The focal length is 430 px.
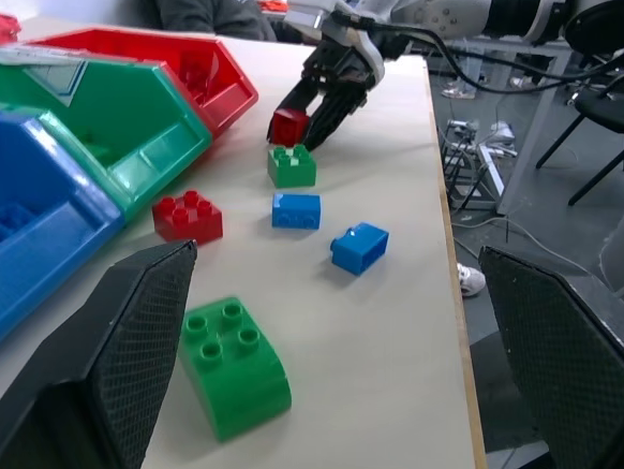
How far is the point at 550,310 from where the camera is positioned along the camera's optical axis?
2.95 inches

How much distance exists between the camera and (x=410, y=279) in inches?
9.27

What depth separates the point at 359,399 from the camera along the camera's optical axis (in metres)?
0.169

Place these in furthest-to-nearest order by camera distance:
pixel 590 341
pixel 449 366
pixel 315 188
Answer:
pixel 315 188, pixel 449 366, pixel 590 341

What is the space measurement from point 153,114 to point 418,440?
0.271 meters

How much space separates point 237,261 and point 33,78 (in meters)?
0.213

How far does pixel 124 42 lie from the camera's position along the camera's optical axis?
0.402 meters

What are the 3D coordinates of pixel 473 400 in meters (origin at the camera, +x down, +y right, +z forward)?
(0.068, 0.066, 0.171)

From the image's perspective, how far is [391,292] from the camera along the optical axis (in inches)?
8.91

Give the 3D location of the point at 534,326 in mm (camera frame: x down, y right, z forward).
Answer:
(17, 42, 79)

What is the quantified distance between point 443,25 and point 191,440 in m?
0.348

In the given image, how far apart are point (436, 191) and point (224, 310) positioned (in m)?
0.207

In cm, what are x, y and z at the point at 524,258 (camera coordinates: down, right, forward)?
(0.5, 4.4, 8.8)

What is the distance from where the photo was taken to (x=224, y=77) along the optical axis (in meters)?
0.384

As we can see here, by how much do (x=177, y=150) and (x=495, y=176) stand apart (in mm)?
1547

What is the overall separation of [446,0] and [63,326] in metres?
0.363

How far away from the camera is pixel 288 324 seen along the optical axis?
0.202 metres

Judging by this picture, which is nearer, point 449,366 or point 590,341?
point 590,341

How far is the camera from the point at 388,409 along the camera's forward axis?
16.6 cm

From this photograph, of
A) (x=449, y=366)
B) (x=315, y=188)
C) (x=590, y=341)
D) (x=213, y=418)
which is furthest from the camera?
(x=315, y=188)

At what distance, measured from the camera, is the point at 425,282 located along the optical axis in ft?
0.766

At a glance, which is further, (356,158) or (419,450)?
(356,158)

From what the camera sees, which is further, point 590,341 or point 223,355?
point 223,355
